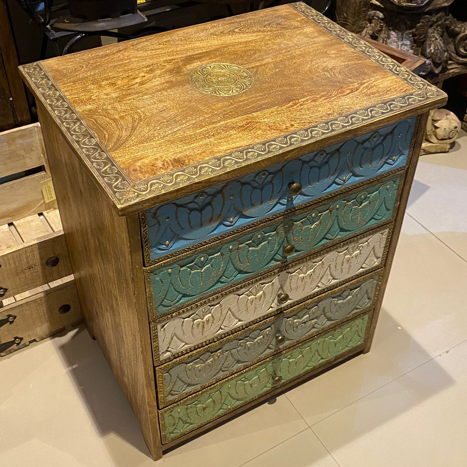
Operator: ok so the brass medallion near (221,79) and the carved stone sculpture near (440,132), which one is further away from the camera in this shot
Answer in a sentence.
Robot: Seen from the camera, of the brass medallion near (221,79) and the carved stone sculpture near (440,132) the further one is the carved stone sculpture.
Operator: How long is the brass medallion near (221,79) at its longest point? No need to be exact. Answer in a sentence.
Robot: The actual length of the brass medallion near (221,79) is close to 12 cm.
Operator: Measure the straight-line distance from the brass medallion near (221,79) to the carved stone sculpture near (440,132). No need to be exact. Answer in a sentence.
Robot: The straight-line distance between the brass medallion near (221,79) and the carved stone sculpture near (440,132) is 128 cm.
